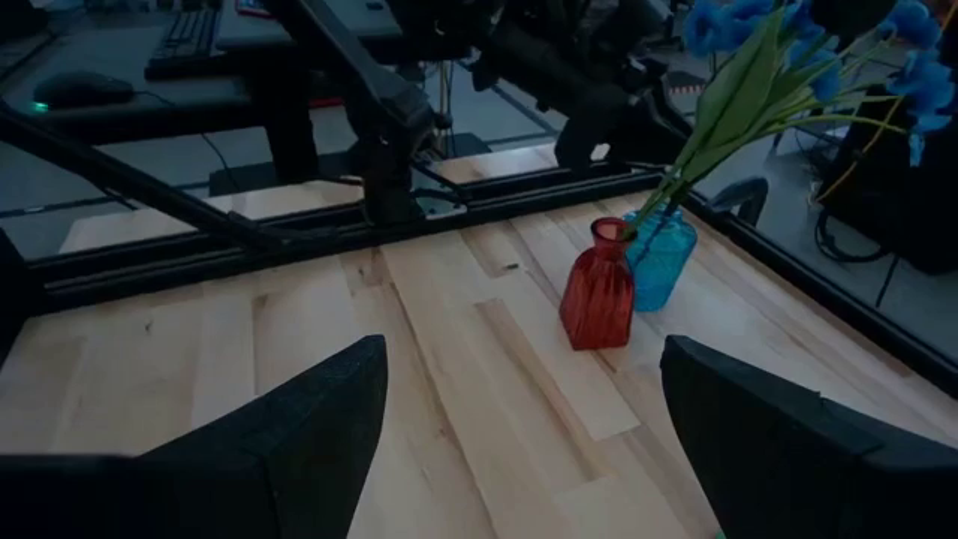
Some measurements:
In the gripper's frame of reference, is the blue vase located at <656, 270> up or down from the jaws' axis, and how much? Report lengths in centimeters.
The TCP, moving up or down in gripper coordinates to center on the blue vase located at <656, 270>, needs to go 9.7 centimeters down.
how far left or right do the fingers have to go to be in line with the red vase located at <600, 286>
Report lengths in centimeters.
8.5 centimeters to the right, roughly.
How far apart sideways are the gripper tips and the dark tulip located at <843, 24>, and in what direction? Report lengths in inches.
My estimate is 6.7 inches to the right.
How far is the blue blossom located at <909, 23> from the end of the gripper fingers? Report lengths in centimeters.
Distance is 31.1 centimeters.
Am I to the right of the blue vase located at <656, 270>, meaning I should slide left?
No
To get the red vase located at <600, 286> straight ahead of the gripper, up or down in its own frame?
In the tool frame, pointing straight at the red vase located at <600, 286> requires the gripper to move down.
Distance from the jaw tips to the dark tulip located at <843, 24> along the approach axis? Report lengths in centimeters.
The dark tulip located at <843, 24>: 17.4 centimeters.
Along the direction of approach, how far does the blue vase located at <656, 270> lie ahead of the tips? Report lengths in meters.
About 0.315 meters, forward only.
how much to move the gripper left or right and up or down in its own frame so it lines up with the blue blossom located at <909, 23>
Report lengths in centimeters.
It's 22.1 centimeters to the right and 9.0 centimeters up.
